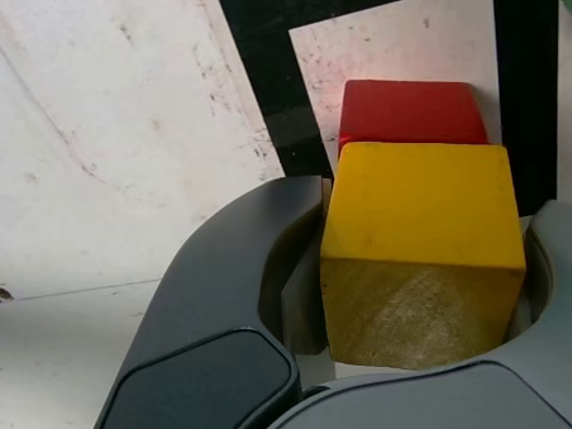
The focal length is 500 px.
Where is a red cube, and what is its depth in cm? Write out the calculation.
Location: (409, 113)
Endpoints: (340, 115), (478, 109)
Apparent size = √((478 - 340)² + (115 - 109)²) = 138 px
True size ≈ 4.0 cm
Distance = focal length · true size / apparent size = 500 · 4.0 / 138 = 14.5 cm
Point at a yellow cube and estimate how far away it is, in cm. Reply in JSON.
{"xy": [422, 211], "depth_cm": 10.2}
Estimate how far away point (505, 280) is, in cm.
9.1
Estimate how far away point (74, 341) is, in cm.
27.0
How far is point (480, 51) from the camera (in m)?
0.15
